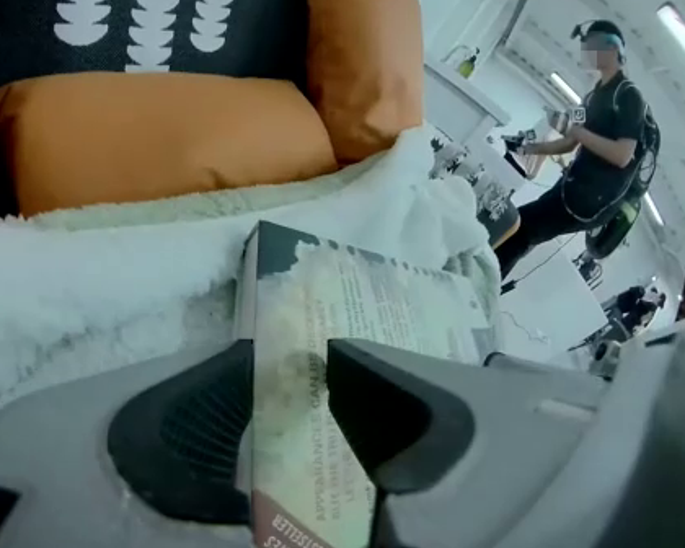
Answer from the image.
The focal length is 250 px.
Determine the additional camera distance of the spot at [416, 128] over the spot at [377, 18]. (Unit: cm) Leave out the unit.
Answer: 18.5
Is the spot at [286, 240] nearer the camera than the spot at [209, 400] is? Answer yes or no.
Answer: no
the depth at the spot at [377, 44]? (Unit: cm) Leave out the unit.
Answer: 25.4
